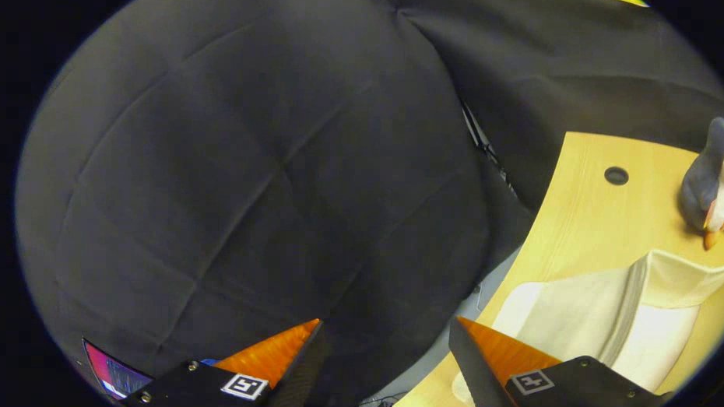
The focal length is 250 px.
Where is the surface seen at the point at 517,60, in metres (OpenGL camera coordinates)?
(0.384, 0.445, -0.473)

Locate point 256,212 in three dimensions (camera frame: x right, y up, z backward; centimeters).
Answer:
(-21.9, -1.7, -49.9)

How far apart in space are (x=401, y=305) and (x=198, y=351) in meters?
0.634

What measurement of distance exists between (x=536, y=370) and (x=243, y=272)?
0.557 m

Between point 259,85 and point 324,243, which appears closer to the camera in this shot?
point 259,85

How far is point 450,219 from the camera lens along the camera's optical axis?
0.760 m

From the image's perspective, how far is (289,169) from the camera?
516 mm

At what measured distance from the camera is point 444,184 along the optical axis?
0.720 m

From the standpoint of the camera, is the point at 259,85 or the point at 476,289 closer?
the point at 259,85

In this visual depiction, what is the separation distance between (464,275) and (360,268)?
0.447m

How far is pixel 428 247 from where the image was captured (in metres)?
0.743

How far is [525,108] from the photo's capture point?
57.9cm

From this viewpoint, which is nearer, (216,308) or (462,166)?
(216,308)

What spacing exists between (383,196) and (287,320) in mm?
438

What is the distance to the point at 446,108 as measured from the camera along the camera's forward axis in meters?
0.667

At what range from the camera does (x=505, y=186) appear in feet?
2.859

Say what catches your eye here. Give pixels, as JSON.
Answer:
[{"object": "storage box", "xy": [606, 314]}]

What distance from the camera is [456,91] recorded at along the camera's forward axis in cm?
73.0
